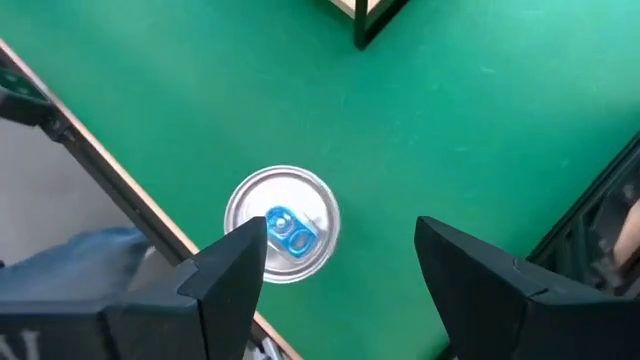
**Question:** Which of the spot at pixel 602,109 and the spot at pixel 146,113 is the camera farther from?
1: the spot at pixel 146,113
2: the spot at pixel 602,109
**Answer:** 1

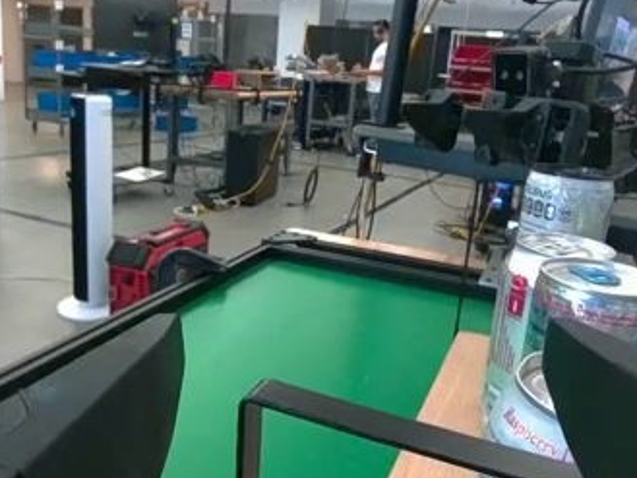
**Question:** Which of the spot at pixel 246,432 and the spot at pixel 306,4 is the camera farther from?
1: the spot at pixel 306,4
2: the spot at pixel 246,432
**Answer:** 1

